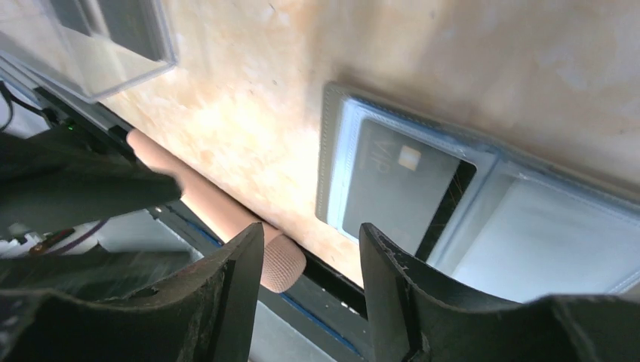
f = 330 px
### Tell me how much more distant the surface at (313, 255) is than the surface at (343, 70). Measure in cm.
12.0

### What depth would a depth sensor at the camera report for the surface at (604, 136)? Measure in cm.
11.0

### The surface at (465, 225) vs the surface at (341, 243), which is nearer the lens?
surface at (465, 225)

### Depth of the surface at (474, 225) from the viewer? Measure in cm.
15.1

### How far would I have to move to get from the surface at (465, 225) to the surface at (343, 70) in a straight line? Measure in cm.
9.3

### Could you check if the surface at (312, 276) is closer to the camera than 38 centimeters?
Yes

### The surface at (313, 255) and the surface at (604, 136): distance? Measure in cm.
20.9

